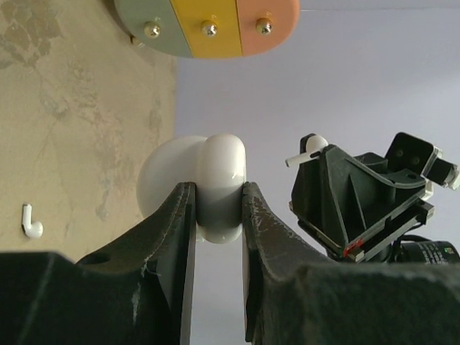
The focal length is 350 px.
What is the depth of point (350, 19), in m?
0.892
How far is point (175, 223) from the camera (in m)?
0.098
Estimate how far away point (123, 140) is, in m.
0.533
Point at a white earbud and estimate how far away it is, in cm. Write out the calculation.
Location: (33, 229)
Edges: (25, 204), (36, 238)
Span in pixels = sqrt((36 - 25)^2 + (238 - 204)^2) = 36 px
Actual span ≈ 3.3 cm
Distance = focal length * actual span / span in pixels = 350 * 3.3 / 36 = 32.1 cm
